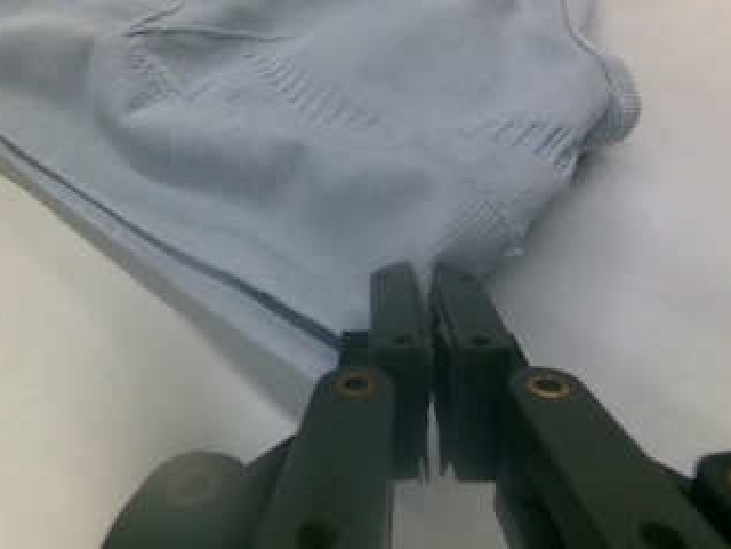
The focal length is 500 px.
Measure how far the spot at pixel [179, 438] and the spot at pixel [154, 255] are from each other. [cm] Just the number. 5.7
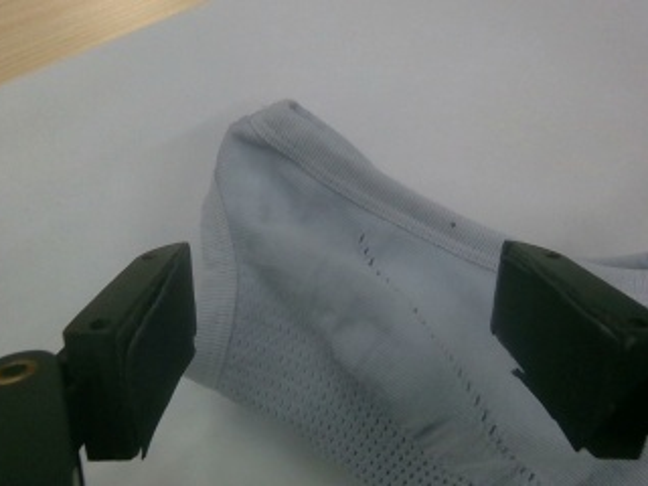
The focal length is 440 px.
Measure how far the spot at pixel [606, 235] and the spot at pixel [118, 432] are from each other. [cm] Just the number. 24.6
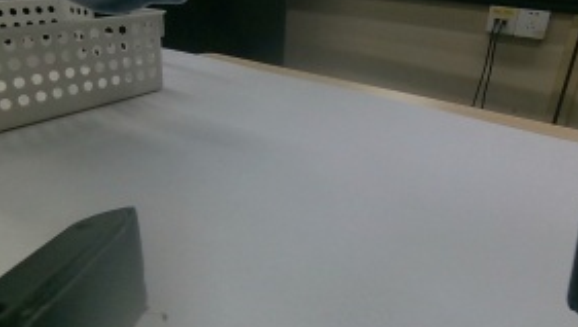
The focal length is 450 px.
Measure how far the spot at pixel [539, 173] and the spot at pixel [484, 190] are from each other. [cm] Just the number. 6.1
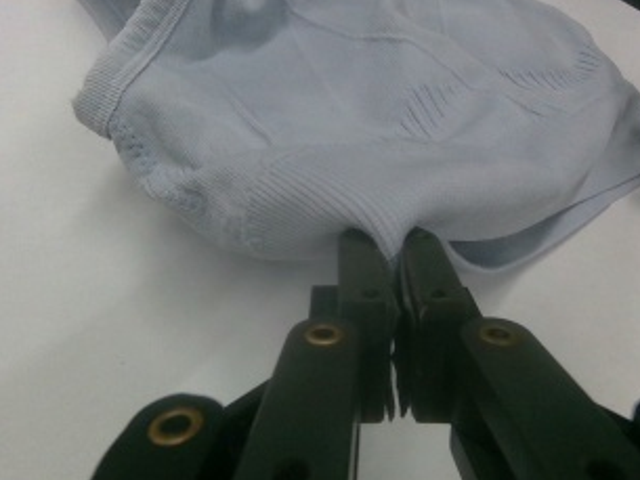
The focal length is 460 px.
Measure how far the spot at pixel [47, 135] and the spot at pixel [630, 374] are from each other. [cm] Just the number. 26.4
